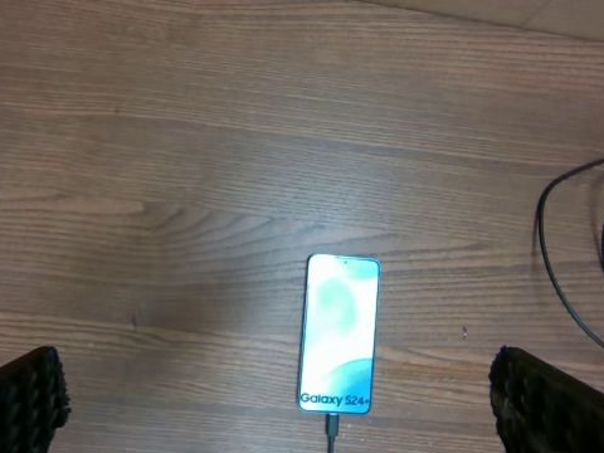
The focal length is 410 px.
How far left or right should I steer the arm to line up with the phone near (337, 344)? Tell me briefly.

Something like 2.8 inches right.

